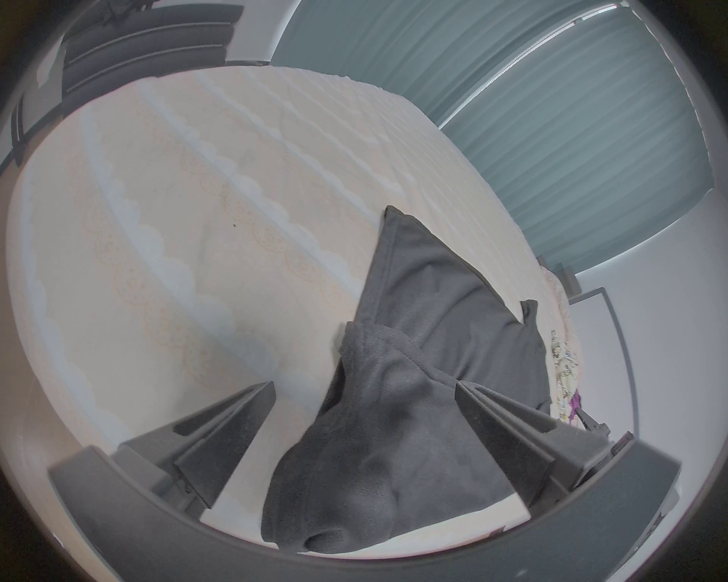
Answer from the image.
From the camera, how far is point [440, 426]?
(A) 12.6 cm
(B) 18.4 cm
(A)
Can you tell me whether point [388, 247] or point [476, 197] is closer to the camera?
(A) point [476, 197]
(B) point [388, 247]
(B)
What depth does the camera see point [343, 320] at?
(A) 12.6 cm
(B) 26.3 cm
(A)
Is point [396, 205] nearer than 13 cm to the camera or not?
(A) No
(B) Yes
(A)
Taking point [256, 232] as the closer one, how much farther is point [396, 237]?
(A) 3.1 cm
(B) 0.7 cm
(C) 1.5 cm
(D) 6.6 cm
(D)
